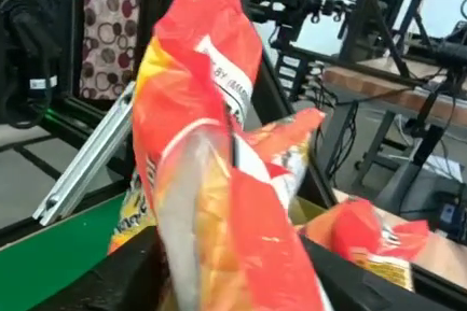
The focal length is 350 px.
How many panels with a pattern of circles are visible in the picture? There is one panel with a pattern of circles.
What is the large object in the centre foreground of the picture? A red and yellow packet
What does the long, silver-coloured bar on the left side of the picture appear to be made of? The bar appears to be made of metal.
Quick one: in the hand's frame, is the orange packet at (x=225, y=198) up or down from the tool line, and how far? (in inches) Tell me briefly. Estimate: 1.1 in up.
